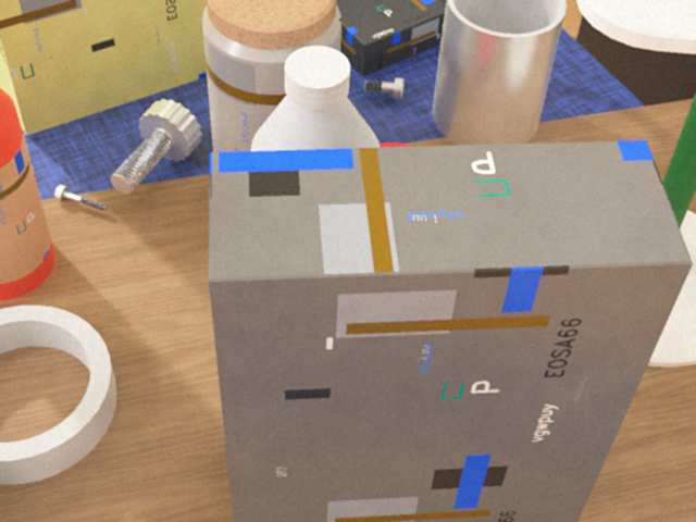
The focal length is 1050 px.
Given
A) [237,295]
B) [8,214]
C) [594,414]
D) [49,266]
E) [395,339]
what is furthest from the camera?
[49,266]

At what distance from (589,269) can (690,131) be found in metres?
0.205

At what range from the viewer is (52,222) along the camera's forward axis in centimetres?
64.9

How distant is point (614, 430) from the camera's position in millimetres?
454

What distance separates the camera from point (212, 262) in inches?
14.20

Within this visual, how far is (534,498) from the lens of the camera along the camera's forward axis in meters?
0.498

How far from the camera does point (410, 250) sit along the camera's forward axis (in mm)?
368

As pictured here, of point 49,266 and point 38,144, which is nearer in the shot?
point 49,266

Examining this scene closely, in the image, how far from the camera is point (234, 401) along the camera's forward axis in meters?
0.414

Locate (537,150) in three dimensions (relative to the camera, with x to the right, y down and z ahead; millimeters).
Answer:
(73, -42, 403)

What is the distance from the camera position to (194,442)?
553 millimetres

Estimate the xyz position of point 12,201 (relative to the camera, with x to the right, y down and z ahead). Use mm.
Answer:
(-179, -32, 561)

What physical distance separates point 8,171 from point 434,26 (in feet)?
1.122

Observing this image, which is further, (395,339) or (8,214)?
(8,214)

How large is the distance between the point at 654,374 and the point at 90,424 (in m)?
0.309

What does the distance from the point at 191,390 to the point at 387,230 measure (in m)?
0.238

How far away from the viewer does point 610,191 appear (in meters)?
0.390

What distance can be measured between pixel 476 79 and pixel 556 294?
1.022 ft

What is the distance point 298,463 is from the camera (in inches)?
17.93

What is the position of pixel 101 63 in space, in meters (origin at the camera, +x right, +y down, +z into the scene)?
(-0.161, -0.129, 0.688)

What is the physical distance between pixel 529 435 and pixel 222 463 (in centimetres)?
17.3

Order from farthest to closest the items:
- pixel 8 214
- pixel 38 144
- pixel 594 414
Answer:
pixel 38 144 → pixel 8 214 → pixel 594 414

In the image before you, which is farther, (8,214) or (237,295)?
(8,214)
